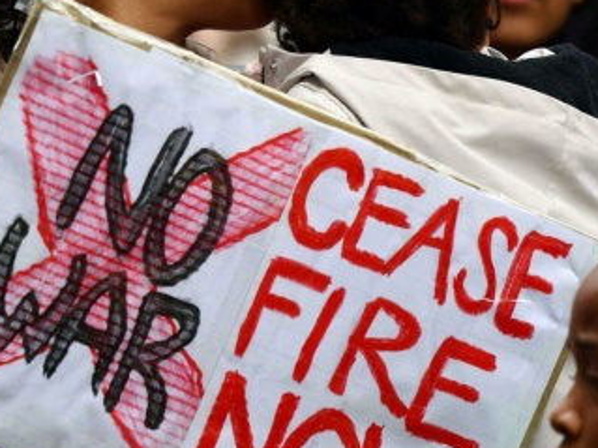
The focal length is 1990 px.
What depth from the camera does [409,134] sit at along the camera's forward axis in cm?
244

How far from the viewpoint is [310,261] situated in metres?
2.32

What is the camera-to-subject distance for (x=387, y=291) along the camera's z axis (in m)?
2.34

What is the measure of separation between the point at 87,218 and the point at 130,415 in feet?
0.76

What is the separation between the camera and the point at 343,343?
2325 millimetres

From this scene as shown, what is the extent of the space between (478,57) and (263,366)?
0.50 meters

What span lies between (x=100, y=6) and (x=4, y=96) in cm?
49

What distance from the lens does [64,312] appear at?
225cm

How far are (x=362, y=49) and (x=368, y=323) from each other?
1.23 feet

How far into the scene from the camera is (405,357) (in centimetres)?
235

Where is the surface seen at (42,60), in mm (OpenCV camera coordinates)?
(-290, -184, 2230)

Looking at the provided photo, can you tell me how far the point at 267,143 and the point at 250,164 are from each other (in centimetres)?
3

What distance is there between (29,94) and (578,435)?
731 millimetres

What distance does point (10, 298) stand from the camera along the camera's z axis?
223 centimetres

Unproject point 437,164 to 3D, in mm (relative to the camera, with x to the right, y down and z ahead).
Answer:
(164, -71, 2368)

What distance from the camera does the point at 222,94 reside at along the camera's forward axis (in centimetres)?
229

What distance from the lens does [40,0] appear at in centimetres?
222

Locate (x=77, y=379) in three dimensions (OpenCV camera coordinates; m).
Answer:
(-0.25, 0.18, 2.26)
